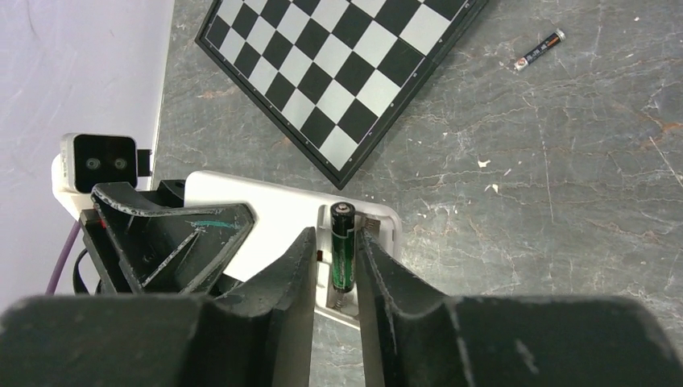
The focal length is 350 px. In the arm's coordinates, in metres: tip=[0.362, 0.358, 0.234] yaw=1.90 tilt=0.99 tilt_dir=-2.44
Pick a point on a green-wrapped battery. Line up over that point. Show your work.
Green-wrapped battery: pixel (342, 209)
Going straight down, the gripper lands at: (336, 233)
Gap right in the image ≈ 0.005 m
Gap up in the image ≈ 0.010 m
Image right, in the arm's axes = (cos(yaw), sin(yaw)) = (cos(1.90), sin(1.90)) = (-0.323, 0.946)
Image up, in the arm's axes = (-sin(yaw), cos(yaw)) = (-0.946, -0.323)
Move = gap right × image right + gap up × image up = 0.005 × (-0.323, 0.946) + 0.010 × (-0.946, -0.323) = (-0.011, 0.001) m
Target = tip + move = (0.362, 0.358) + (-0.011, 0.001) = (0.351, 0.359) m
Distance to move = √((-0.011)² + 0.001²) = 0.011 m
Lined up to begin with (within 0.02 m)? 0.011 < 0.02, so yes
